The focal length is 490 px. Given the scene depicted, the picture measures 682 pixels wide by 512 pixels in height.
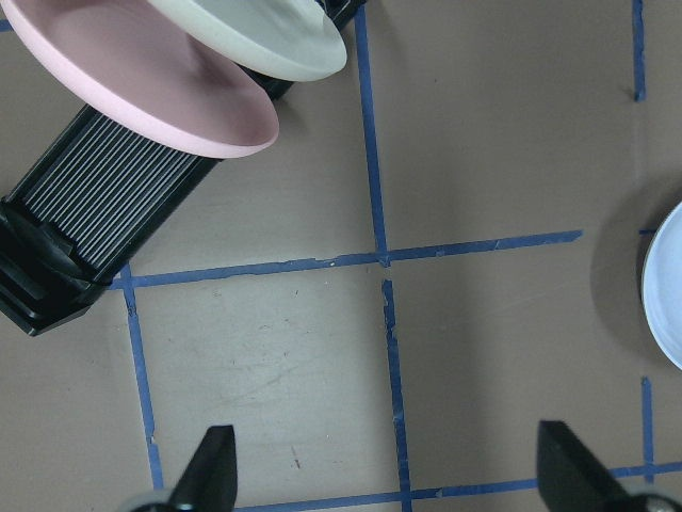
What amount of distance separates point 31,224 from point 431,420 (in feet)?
1.345

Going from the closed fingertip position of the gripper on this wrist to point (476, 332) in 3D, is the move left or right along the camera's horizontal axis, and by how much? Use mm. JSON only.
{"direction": "right", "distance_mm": 114}

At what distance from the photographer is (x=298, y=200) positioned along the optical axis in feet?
1.492

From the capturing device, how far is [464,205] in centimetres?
45.6

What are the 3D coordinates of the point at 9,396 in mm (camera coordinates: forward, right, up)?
(476, -324, -134)

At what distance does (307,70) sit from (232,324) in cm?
25.3

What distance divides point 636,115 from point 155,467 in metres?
0.564

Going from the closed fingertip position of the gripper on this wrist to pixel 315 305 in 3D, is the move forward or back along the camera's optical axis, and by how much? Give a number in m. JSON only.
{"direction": "forward", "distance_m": 0.307}

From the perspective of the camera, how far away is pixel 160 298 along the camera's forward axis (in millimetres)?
465

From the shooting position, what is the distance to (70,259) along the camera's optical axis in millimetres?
442

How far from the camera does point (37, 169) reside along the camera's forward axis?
1.430ft

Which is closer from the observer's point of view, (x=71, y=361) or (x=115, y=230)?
(x=115, y=230)

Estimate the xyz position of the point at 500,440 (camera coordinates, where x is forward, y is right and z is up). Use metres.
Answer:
(0.484, 0.153, -0.178)

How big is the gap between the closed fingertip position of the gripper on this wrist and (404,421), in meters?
0.340

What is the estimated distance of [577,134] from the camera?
0.449 m

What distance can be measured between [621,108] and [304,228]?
1.012 ft

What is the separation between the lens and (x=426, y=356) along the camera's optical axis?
474mm

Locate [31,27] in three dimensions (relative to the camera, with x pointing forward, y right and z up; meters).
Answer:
(0.258, -0.164, 0.121)

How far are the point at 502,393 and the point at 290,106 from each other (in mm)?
336

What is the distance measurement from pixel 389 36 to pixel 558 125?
172 millimetres

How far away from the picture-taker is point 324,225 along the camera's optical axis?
45.8 centimetres

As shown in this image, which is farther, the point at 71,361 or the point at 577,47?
the point at 71,361

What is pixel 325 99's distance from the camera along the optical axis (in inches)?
17.47

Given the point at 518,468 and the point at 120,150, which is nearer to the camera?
the point at 120,150

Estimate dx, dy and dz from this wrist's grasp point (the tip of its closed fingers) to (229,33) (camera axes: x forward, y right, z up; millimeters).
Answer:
(107, -74, 179)
